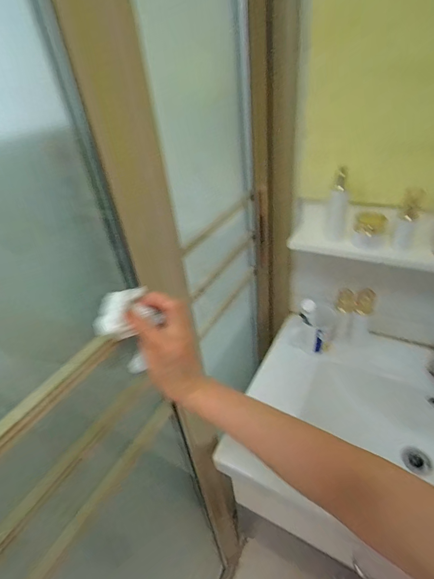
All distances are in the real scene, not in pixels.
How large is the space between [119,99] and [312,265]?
0.65 m

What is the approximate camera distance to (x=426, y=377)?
2.581 feet

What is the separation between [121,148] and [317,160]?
49.3cm

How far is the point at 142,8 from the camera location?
59.2cm

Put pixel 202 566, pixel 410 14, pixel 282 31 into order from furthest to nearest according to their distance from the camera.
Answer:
pixel 202 566
pixel 282 31
pixel 410 14

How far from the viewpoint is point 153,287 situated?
1.239ft

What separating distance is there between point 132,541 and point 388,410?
0.93 m

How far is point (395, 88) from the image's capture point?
59.7 centimetres

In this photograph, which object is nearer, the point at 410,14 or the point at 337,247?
the point at 410,14

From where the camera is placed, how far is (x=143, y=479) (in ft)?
3.65

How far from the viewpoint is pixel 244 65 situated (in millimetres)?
562

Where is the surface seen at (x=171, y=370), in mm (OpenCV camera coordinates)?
(-54, 97, 375)

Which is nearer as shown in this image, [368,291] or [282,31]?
[282,31]

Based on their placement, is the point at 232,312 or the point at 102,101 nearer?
the point at 102,101

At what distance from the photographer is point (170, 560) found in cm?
107.4

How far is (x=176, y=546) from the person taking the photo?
1.09 metres

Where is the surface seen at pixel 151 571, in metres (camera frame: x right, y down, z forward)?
(-0.217, 0.936, 1.045)

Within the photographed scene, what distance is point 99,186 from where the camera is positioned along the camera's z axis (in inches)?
13.05

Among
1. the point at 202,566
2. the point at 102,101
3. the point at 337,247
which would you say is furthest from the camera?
the point at 202,566

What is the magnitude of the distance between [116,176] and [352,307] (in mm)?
695

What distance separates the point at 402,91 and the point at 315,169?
0.20m

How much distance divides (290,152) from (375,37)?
246 mm

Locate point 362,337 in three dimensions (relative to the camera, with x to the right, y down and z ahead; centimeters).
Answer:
(38.7, 12.7, 84.0)
